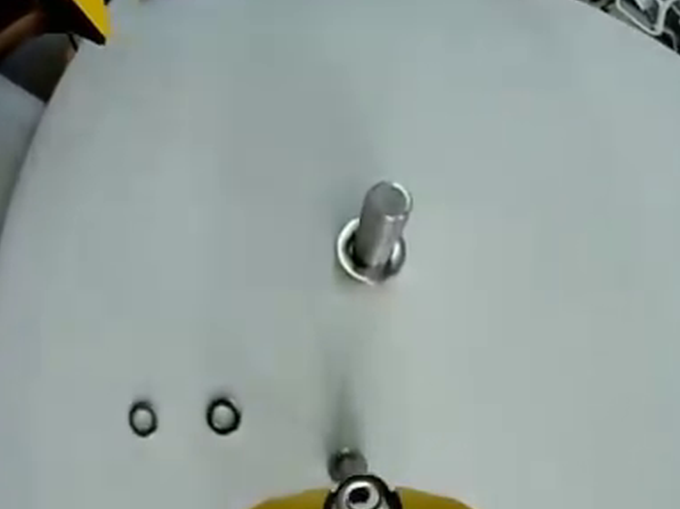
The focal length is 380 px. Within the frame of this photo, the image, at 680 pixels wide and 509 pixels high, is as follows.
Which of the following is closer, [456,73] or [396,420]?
[396,420]

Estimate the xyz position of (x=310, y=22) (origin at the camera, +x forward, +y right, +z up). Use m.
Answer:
(0.289, -0.026, 0.209)

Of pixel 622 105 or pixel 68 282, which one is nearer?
pixel 68 282

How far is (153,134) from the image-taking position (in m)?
0.234

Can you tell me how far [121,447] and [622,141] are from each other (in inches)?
17.70

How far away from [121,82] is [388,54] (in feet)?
0.719

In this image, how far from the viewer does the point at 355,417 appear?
0.174m

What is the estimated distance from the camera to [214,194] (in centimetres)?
21.6

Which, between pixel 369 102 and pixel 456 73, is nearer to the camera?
pixel 369 102

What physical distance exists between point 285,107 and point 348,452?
0.714ft

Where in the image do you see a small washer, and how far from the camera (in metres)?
(358, 499), 0.097 metres

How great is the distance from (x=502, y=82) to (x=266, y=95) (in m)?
0.190

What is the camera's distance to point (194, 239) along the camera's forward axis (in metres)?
0.205

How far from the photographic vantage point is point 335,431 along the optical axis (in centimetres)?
17.0

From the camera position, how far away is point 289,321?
190 mm

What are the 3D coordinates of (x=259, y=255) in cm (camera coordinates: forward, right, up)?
(20.3, -4.4, 0.0)

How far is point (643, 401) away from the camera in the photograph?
18.4 centimetres

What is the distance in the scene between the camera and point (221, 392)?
17.4cm
